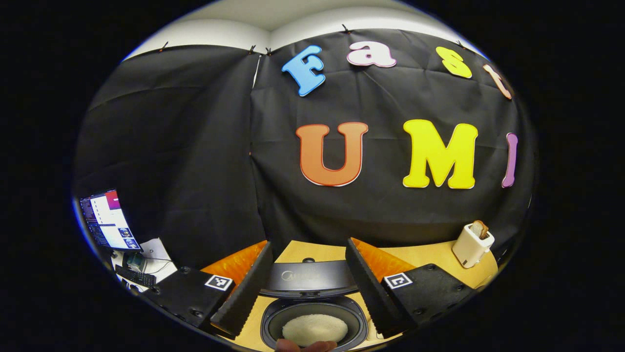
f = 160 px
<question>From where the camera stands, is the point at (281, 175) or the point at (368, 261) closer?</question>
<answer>point at (368, 261)</answer>
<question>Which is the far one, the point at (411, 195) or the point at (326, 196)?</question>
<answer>point at (326, 196)</answer>
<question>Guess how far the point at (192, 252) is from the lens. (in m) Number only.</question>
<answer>0.549</answer>
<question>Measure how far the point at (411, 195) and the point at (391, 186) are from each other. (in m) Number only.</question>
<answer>0.097</answer>
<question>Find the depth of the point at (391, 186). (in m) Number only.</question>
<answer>0.549</answer>
